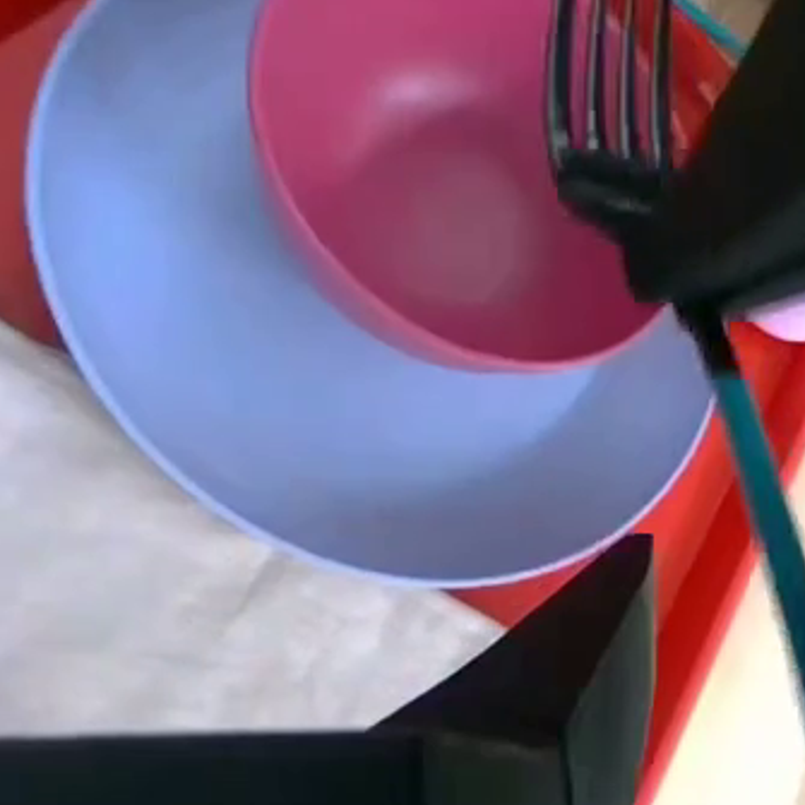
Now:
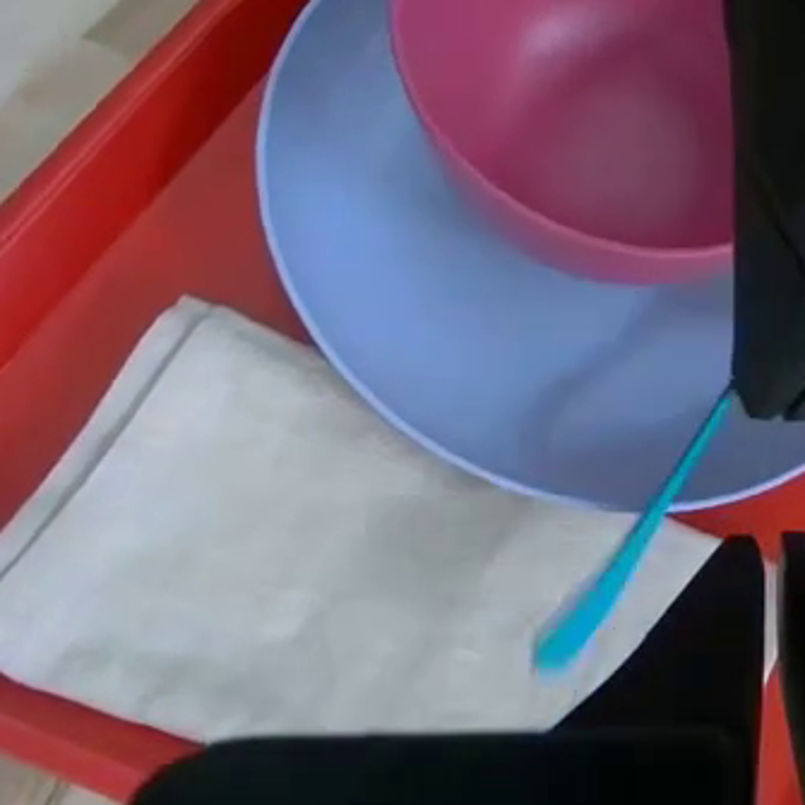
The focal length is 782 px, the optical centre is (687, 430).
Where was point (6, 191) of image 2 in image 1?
out of view
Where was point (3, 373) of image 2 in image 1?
out of view
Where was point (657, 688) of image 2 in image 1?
on the gripper
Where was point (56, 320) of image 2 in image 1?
out of view
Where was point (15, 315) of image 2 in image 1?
out of view
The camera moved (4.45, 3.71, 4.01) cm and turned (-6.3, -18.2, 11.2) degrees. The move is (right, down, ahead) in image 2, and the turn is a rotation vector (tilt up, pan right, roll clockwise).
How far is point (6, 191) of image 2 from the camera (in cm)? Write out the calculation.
In image 1: out of view, so can't triangulate
Depth by eye ≈ 22.3 cm
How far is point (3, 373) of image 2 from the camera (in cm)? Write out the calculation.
In image 1: out of view, so can't triangulate
Depth by eye ≈ 22.1 cm
